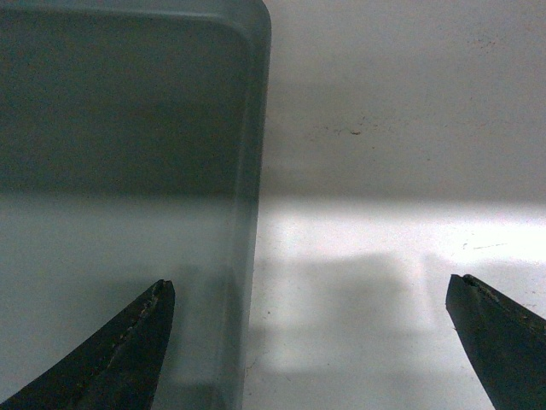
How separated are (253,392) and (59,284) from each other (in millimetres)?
75

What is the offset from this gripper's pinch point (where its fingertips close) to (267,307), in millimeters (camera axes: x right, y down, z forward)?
(-13, 11, 19)

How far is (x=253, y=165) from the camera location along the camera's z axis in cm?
14.0

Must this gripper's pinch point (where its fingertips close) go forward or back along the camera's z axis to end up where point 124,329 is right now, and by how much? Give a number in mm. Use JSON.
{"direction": "back", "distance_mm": 25}

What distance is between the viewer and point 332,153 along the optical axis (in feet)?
0.492

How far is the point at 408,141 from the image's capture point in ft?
0.507

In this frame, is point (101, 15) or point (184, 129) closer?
point (184, 129)

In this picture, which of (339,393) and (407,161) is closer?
(339,393)

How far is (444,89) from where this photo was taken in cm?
17.0

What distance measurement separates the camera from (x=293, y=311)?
0.120 metres

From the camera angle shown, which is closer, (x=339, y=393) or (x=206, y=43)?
(x=339, y=393)

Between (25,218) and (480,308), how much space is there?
0.499ft

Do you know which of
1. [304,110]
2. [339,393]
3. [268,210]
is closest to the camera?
[339,393]

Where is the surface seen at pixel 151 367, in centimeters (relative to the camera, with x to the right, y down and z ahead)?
(-3.2, 4.0, 8.6)

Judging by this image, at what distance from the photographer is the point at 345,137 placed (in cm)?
15.4

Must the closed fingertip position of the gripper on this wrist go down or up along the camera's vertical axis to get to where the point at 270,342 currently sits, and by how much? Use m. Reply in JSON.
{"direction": "down", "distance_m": 0.022}

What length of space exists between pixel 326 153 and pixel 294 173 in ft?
0.058

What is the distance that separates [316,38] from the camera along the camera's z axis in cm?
18.1

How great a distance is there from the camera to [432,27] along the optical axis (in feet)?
0.623

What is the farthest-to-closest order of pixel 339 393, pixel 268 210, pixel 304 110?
1. pixel 304 110
2. pixel 268 210
3. pixel 339 393

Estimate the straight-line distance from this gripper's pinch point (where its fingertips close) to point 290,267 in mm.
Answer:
26

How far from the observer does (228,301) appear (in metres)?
0.117

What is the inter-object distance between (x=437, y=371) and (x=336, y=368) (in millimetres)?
33

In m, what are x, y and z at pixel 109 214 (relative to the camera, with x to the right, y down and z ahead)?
(-0.063, 0.002, 0.127)

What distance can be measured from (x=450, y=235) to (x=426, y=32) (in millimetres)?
121

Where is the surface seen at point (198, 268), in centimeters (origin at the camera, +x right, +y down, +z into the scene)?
(-2.9, 2.1, 12.0)

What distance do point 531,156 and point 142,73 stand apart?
0.182 metres
